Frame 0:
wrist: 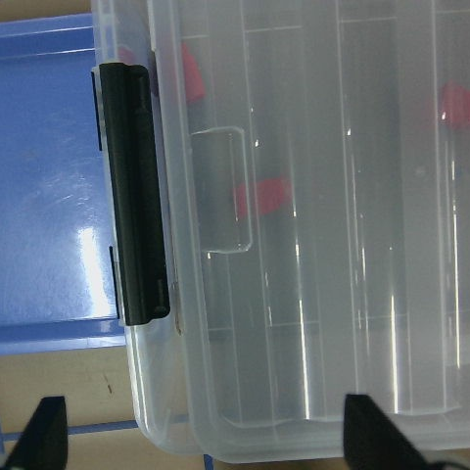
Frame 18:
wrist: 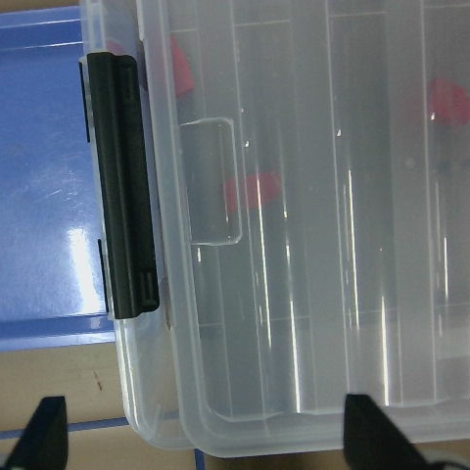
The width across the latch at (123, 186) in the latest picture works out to 1.3 inches.
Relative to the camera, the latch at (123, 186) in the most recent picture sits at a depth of 12.0 inches.
